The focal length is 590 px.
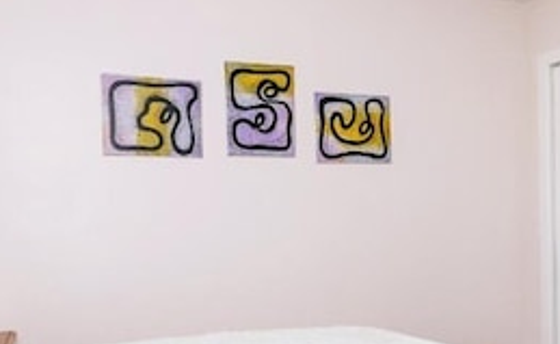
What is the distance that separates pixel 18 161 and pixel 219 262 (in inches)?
44.7

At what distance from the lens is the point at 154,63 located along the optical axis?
3244 millimetres

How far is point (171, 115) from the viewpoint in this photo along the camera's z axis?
3230 millimetres

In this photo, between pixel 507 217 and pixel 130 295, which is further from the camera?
pixel 507 217

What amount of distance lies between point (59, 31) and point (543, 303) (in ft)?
11.1

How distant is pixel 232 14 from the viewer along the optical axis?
345 centimetres

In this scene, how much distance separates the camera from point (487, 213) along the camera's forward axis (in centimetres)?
398

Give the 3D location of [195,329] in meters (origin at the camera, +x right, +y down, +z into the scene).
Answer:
(-0.46, 0.87, 3.17)

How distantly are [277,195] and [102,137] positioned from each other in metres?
1.00

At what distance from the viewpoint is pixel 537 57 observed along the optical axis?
413cm

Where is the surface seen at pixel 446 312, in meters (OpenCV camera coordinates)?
(1.09, 0.93, 3.78)

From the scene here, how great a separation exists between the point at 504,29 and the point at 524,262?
1.60 meters

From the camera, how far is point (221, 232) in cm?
328

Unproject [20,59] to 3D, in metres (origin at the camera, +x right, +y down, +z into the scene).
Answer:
(-1.26, -0.53, 3.02)

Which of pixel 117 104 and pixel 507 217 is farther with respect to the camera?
pixel 507 217

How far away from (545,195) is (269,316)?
2.07 meters

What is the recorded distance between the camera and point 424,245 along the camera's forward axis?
377cm

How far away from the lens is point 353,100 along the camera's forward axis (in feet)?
12.0

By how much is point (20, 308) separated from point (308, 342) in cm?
172

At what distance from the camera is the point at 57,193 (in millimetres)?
3007
